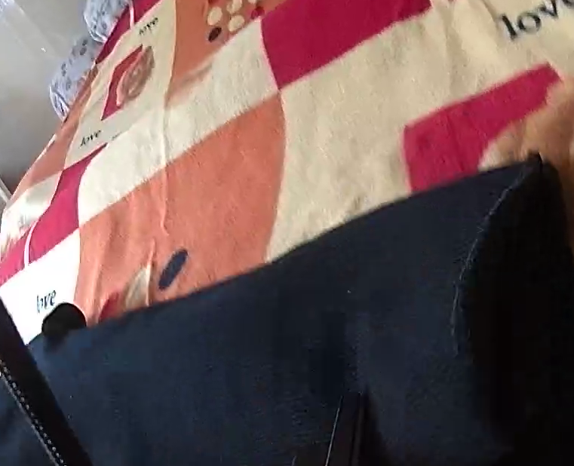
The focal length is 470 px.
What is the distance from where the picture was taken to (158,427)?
168 millimetres

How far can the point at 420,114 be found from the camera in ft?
0.793

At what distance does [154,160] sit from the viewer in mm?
400

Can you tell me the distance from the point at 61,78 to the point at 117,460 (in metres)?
1.222

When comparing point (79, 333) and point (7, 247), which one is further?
point (7, 247)

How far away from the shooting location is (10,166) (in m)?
1.657

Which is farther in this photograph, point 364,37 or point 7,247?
point 7,247

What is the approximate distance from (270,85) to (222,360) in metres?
0.244

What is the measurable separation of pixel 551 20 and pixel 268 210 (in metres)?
0.198

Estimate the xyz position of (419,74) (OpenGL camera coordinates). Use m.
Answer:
(0.076, 0.099, -0.265)

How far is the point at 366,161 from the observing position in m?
0.241

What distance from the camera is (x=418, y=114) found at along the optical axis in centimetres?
24.3

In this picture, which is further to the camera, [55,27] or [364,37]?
[55,27]

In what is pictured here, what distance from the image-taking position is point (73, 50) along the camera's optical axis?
1115mm

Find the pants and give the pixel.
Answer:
(305, 351)

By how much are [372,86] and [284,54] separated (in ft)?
0.300

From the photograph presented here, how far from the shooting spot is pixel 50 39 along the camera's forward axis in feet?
4.391

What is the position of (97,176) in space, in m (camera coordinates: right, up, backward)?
(-0.196, 0.061, -0.450)
